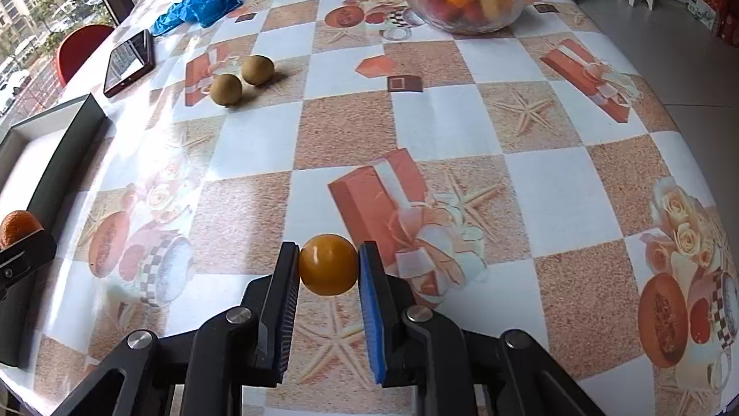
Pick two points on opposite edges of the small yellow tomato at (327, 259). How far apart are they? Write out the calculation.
Physical size ~ 2.3 cm
Opposite edges: (326, 233), (330, 296)
Size in pixels = sqrt((330 - 326)**2 + (296 - 233)**2) = 63 px
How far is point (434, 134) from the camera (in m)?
0.195
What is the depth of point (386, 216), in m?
0.168
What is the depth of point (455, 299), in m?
0.133
